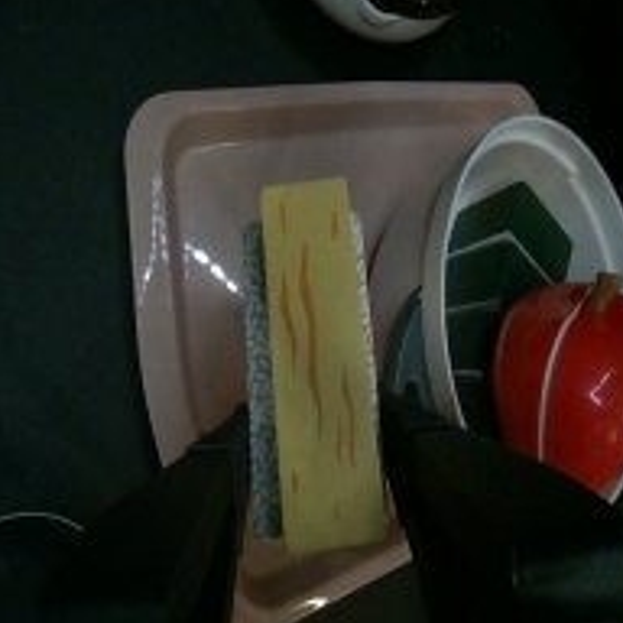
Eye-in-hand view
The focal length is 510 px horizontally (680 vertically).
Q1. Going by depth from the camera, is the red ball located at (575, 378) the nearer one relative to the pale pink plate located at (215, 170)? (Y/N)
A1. Y

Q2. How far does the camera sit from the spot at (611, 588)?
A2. 0.071 m

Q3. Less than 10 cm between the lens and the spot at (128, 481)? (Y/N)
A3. N

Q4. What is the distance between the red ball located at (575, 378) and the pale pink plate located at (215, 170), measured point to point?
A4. 0.149 m

